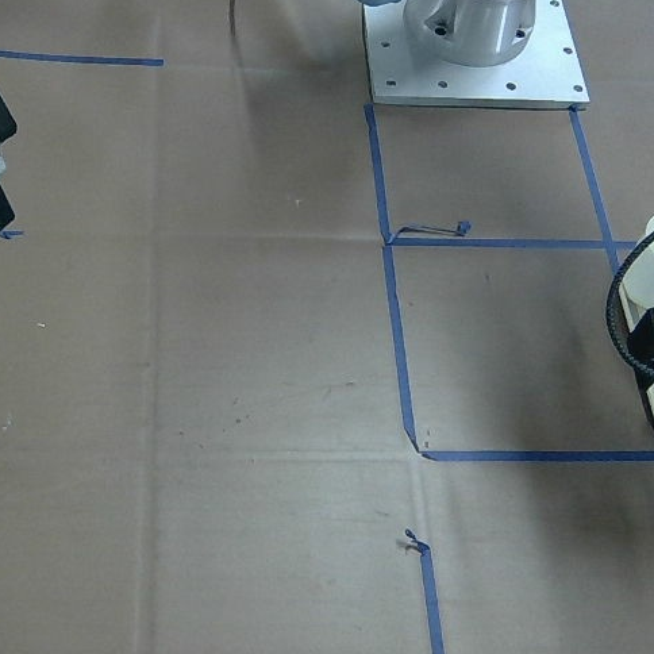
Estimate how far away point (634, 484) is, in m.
0.863
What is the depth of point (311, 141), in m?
1.047
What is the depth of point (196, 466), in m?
0.852
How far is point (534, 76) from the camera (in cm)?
109.2
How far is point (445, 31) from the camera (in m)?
1.090
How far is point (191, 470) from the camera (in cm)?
84.8
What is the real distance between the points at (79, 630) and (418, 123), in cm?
65.4
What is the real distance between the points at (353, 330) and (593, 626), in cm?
33.8
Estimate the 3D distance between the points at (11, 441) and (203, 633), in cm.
24.3
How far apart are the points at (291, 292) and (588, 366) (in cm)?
29.9
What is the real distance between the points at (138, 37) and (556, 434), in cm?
64.1
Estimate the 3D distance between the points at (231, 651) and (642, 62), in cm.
84.5
